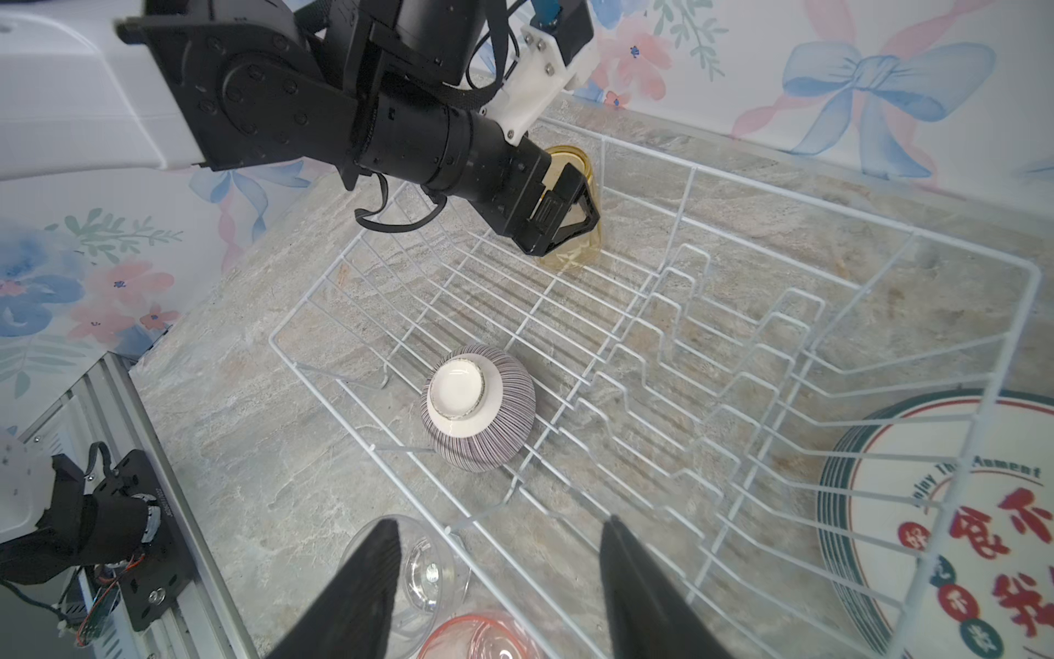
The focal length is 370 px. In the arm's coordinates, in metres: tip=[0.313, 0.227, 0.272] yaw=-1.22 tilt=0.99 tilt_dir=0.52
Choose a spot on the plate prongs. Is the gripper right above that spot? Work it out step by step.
Plate prongs: pixel (712, 352)
Where the gripper would land: (568, 542)
Offset right in the picture ≈ 0.149 m
Offset up in the picture ≈ 0.147 m
Picture right, in the arm's axes = (cos(yaw), sin(yaw)) = (cos(-1.22), sin(-1.22)) = (0.344, -0.939)
Picture up, in the arm's axes = (-sin(yaw), cos(yaw)) = (0.939, 0.344)
Move = offset right × picture right + offset up × picture up = 0.149 × (0.344, -0.939) + 0.147 × (0.939, 0.344) = (0.189, -0.089) m
Target = tip + move = (0.313, 0.227) + (0.189, -0.089) = (0.502, 0.138) m
Length of the move = √(0.189² + (-0.089)²) = 0.209 m
Lined up (within 0.02 m)? 0.209 ≥ 0.02, so no
